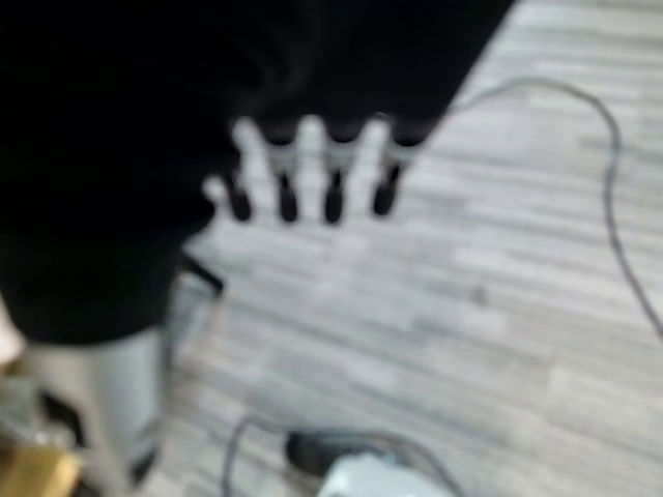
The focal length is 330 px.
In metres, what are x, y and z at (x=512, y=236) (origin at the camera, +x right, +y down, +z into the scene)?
(0.389, -0.055, 0.650)

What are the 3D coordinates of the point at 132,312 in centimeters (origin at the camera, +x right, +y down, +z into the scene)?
(-5.0, 1.3, 8.9)

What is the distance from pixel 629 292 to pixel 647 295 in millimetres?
27

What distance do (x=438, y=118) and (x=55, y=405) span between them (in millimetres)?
146

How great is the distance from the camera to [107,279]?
79mm

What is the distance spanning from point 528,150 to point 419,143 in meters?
0.79

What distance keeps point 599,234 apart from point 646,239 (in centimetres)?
7.4

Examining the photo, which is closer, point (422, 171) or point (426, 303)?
point (426, 303)

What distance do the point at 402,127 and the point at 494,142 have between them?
0.80 meters

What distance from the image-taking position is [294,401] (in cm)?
62.6

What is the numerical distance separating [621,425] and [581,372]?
8.6 centimetres

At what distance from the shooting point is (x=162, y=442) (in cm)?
66.2

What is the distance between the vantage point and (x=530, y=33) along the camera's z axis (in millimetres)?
856

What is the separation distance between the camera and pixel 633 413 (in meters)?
0.49

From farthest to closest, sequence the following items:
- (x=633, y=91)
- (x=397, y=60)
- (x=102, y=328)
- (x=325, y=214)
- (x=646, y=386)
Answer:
(x=633, y=91) → (x=646, y=386) → (x=325, y=214) → (x=102, y=328) → (x=397, y=60)

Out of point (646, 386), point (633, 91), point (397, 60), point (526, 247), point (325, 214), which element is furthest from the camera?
point (633, 91)

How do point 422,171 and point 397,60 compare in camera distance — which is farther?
point 422,171

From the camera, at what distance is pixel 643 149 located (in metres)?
0.65

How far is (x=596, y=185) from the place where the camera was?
0.65 m

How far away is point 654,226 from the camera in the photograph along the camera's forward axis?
59.0cm

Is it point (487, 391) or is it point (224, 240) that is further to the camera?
point (224, 240)

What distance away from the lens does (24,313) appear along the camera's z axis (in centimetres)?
8.2

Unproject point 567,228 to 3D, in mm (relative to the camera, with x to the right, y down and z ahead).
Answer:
(482, -69, 629)
